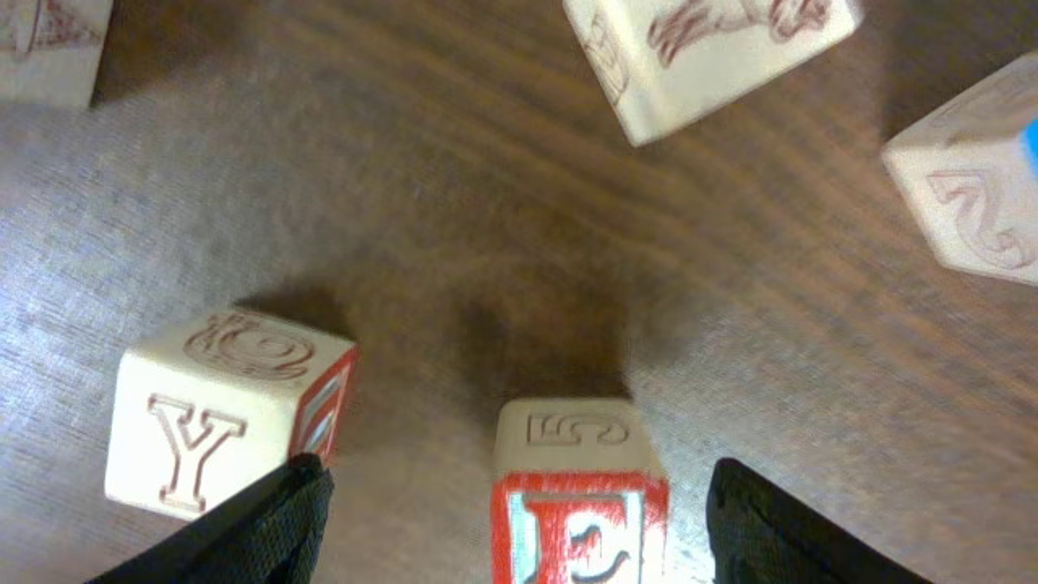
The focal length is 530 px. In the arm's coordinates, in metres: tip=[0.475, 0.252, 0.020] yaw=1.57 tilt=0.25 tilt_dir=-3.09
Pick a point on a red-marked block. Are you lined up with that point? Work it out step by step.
Red-marked block: at (581, 492)
Going straight down, the gripper lands at: (513, 483)
Gap right in the picture ≈ 0.012 m
Gap up in the picture ≈ 0.002 m
Picture right, in the arm's axes = (cos(yaw), sin(yaw)) = (cos(1.57), sin(1.57)) = (0.001, 1.000)
Picture up, in the arm's axes = (-sin(yaw), cos(yaw)) = (-1.000, 0.001)
Move = gap right × picture right + gap up × picture up = 0.012 × (0.001, 1.000) + 0.002 × (-1.000, 0.001) = (-0.002, 0.012) m
New position = tip + move = (0.475, 0.252) + (-0.002, 0.012) = (0.473, 0.264) m
Length of the move = √((-0.002)² + 0.012²) = 0.012 m
Lined up (within 0.02 m)? 0.012 < 0.02, so yes
